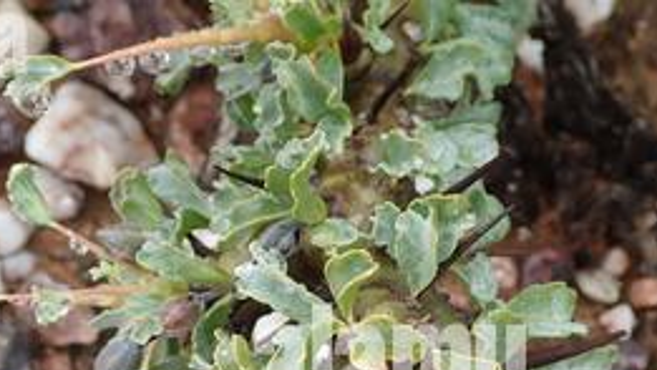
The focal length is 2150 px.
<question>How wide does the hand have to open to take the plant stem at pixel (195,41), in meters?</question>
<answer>0.002 meters</answer>
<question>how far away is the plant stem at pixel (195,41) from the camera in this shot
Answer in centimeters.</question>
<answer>24.8 centimeters</answer>
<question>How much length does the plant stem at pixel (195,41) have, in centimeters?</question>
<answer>2.6 centimeters</answer>
